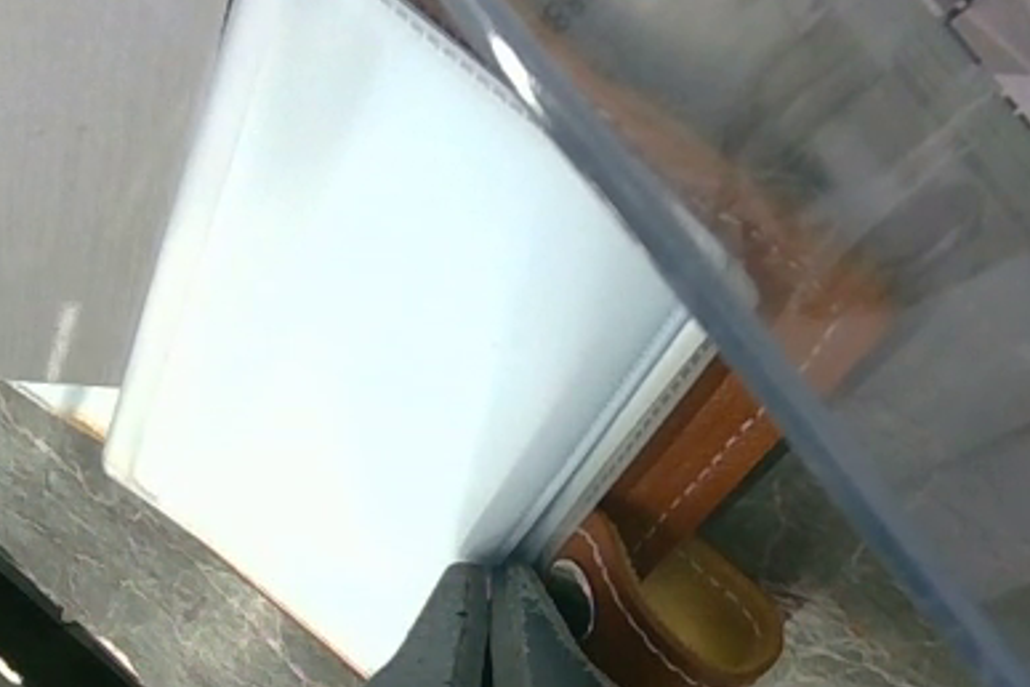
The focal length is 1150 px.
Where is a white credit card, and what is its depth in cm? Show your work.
Location: (411, 323)
Edge pixels: (187, 182), (573, 489)
Size in the image = sqrt((573 - 187)^2 + (489 - 182)^2) = 493 px
True size ≈ 6.0 cm
Depth = focal length * true size / size in the image = 1150 * 6.0 / 493 = 14.0 cm
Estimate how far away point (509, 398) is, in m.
0.13
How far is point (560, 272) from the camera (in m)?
0.12
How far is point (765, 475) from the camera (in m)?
0.13
